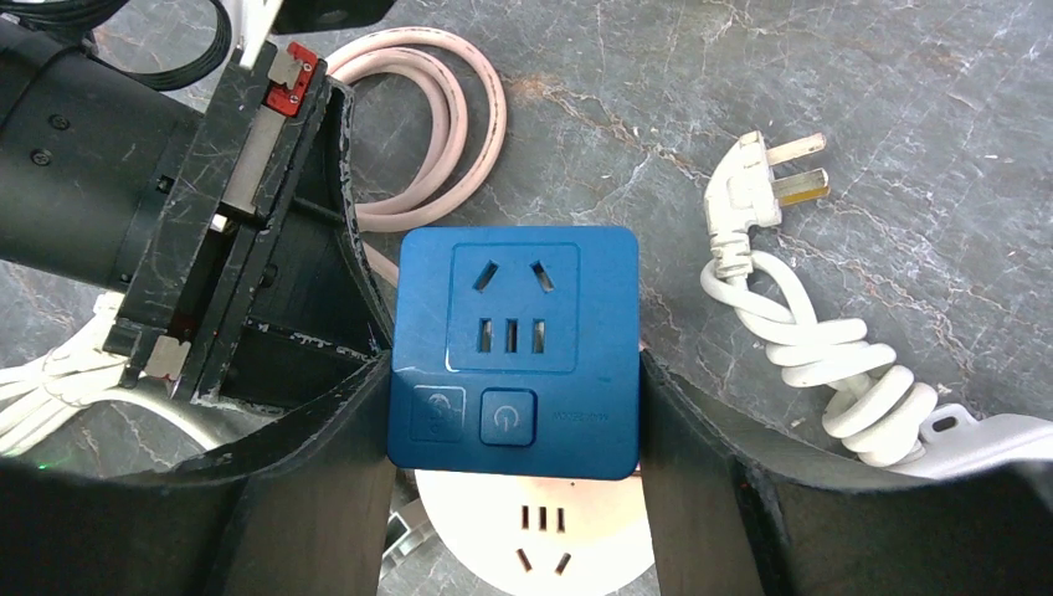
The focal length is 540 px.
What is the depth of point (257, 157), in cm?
14.0
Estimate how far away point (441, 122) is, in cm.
23.7
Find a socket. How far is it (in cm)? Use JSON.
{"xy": [546, 534], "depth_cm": 17.9}
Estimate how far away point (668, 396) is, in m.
0.110
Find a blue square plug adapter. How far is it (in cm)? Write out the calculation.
Pixel: (517, 322)
Endpoints: (513, 227), (513, 473)
Span in pixels = 473 − 227 = 246 px
Real span ≈ 5.7 cm
Distance from the camera = focal length × real span ÷ span in pixels = 540 × 5.7 ÷ 246 = 12.5 cm
